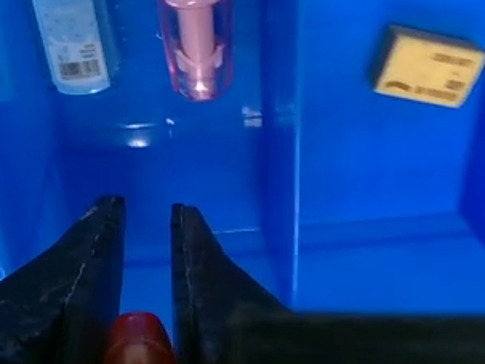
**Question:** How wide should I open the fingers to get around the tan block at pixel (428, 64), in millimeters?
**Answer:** 23 millimeters wide.

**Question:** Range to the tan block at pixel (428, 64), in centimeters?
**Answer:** I'd say 21.2 centimeters.

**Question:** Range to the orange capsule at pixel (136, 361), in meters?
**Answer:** It's 0.106 meters away.

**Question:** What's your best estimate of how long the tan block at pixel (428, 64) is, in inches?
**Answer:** Best guess, 1.4 inches.

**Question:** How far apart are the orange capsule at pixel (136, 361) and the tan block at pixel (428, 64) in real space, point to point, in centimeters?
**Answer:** Close to 15.4 centimeters.

